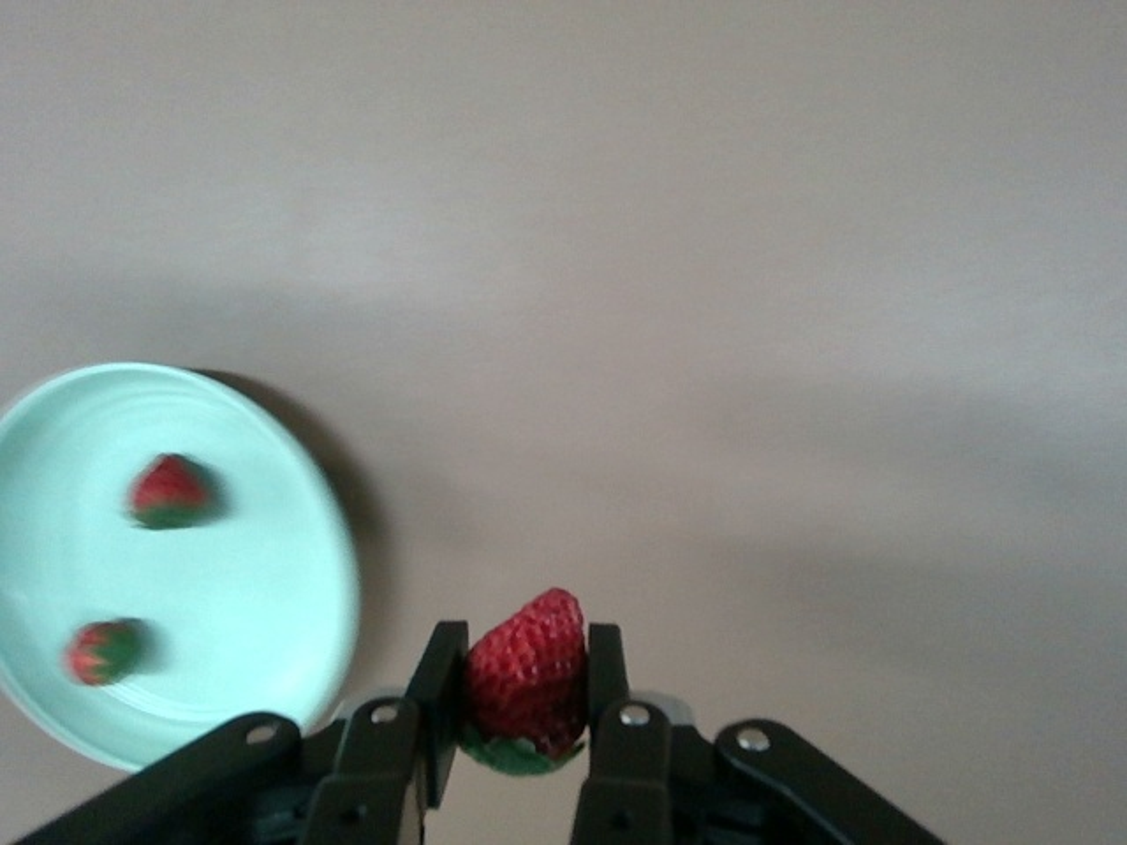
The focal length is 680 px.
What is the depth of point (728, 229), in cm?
28.1
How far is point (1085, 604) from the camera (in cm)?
28.5
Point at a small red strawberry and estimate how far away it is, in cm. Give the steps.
Location: (169, 497)
Opposite edges: (170, 455), (170, 527)
Span in the image = 527 - 455 = 72 px
Real span ≈ 3.4 cm
Depth = focal length × real span / span in the image = 680 × 3.4 / 72 = 32.1 cm
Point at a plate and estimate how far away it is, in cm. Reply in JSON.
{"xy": [243, 597], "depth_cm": 32.6}
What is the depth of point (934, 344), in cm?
27.7
